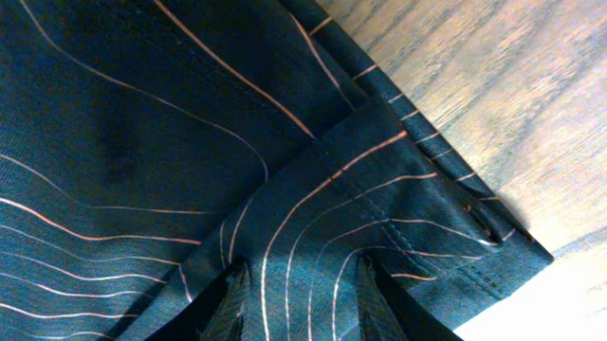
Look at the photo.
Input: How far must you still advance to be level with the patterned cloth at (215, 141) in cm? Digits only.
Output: 0.9
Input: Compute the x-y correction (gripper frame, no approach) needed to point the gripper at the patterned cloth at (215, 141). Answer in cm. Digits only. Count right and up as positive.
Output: -2.3, 4.3
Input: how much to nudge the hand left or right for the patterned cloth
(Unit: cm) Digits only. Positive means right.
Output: -2.3
